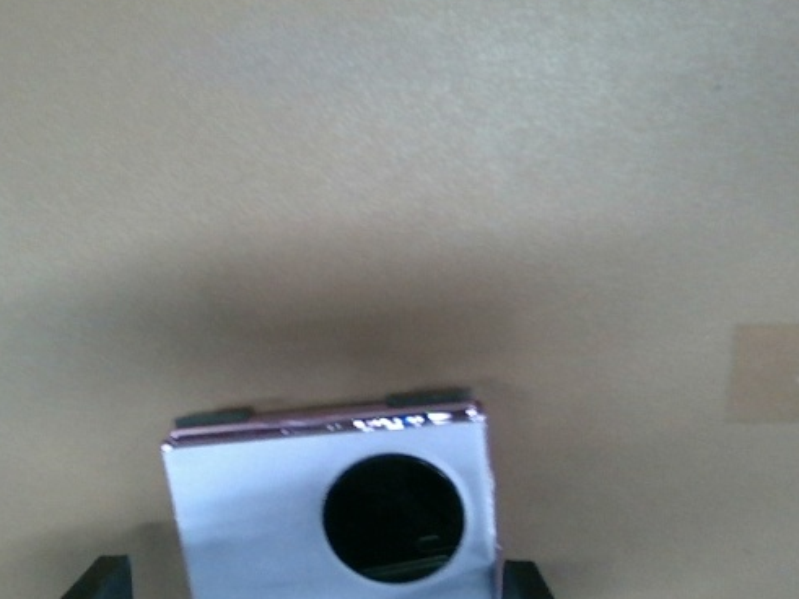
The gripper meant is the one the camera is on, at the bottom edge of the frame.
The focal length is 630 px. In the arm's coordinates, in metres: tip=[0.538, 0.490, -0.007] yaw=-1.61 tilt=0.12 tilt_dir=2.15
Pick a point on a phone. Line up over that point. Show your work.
Phone: at (339, 528)
Going straight down, the gripper lands at: (322, 571)
Error right in the image ~ 0.006 m
Error up in the image ~ 0.021 m
Image right, in the arm's axes = (cos(yaw), sin(yaw)) = (cos(-1.61), sin(-1.61)) = (-0.039, -0.999)
Image up, in the arm's axes = (-sin(yaw), cos(yaw)) = (0.999, -0.039)
Move = error right * image right + error up * image up = 0.006 * (-0.039, -0.999) + 0.021 * (0.999, -0.039) = (0.021, -0.007) m
Goal = tip + move = (0.538, 0.490) + (0.021, -0.007) = (0.559, 0.483) m
Distance to move = sqrt(0.021**2 + (-0.007)**2) = 0.022 m
Lined up already (within 0.02 m)? 0.022 >= 0.02, so no
